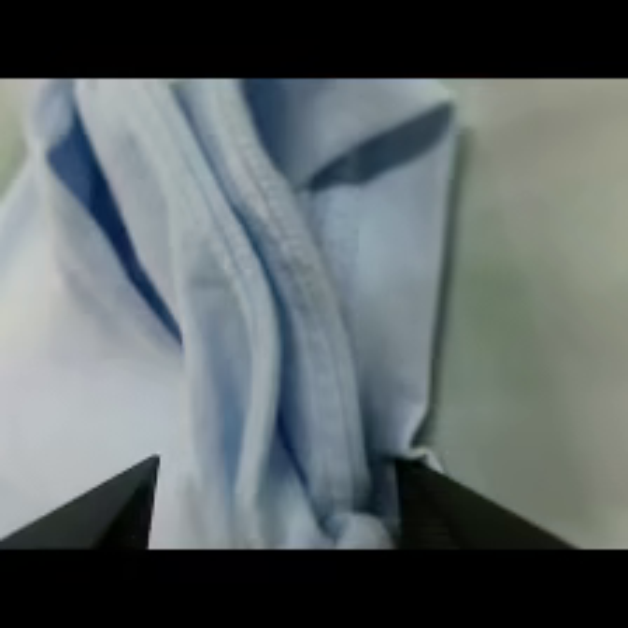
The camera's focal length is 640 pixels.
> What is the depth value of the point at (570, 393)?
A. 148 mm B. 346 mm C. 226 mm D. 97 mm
A
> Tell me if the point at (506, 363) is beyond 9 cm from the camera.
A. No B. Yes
B
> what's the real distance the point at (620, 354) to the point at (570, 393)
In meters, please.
0.014 m
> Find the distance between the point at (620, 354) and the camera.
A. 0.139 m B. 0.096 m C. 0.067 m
A
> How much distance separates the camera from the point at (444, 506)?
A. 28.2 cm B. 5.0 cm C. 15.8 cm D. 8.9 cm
C
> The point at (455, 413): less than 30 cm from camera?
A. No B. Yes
B
